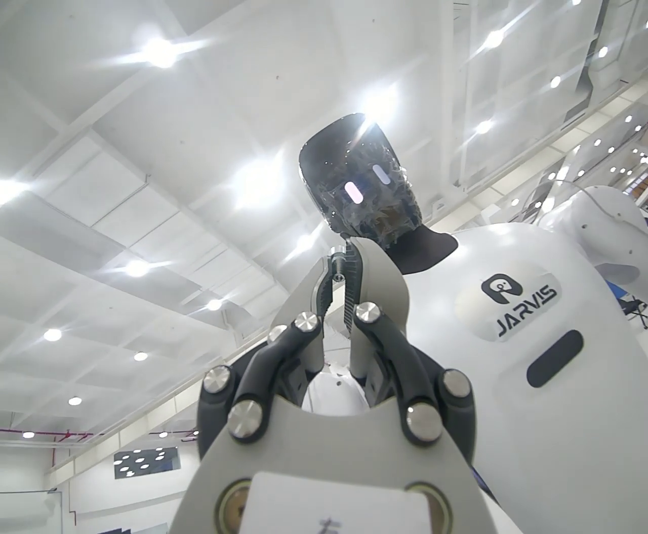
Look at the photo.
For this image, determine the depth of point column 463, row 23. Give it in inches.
About 112.8 in from the camera.
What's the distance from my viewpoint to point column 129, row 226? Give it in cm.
355.5 cm, roughly.
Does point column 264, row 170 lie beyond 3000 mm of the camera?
yes
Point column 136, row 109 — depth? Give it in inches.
It's about 109.7 in away.
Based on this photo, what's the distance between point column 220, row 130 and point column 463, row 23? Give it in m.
3.387 m
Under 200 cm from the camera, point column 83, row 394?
no
